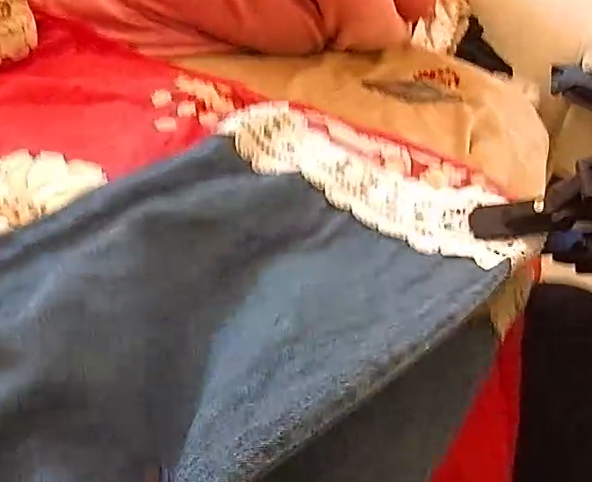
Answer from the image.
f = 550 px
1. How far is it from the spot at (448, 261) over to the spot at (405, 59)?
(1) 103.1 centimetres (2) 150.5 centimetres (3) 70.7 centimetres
(3)
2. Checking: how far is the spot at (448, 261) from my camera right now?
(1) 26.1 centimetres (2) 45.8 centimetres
(1)
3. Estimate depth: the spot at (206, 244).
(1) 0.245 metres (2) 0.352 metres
(1)
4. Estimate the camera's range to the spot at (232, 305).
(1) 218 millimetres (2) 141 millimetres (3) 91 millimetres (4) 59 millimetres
(1)
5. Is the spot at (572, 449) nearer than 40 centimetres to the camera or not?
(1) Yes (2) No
(1)
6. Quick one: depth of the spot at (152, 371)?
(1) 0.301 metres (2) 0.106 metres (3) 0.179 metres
(3)
